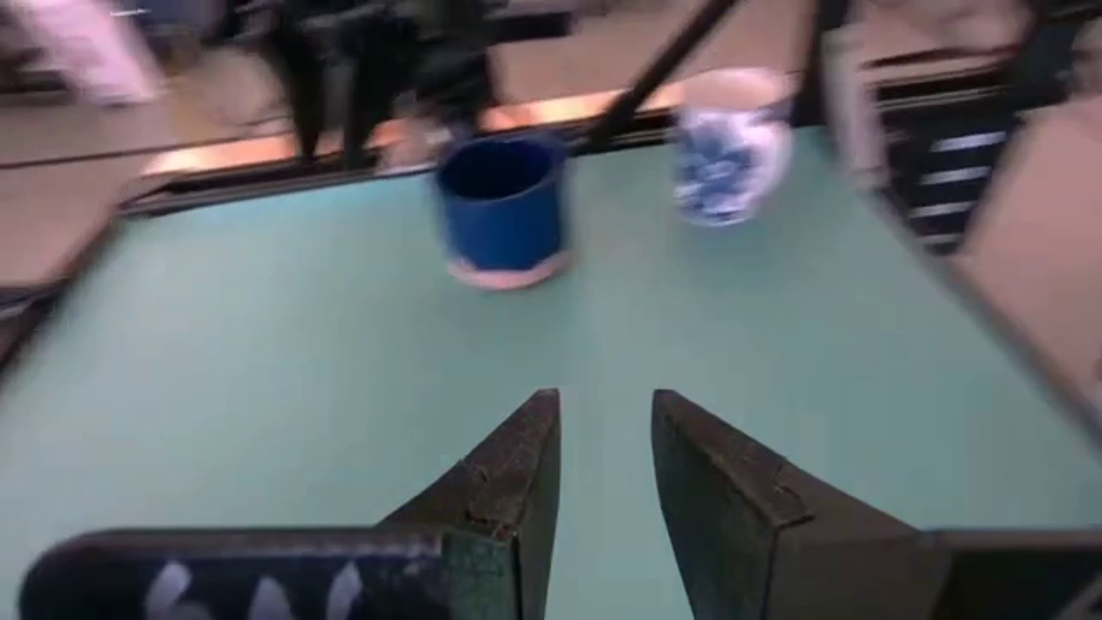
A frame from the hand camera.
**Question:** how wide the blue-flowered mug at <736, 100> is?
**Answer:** 9 cm

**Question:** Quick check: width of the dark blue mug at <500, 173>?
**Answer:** 9 cm

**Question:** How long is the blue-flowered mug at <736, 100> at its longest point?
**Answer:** 12 cm

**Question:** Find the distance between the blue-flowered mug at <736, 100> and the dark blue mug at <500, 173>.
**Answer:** 19 cm

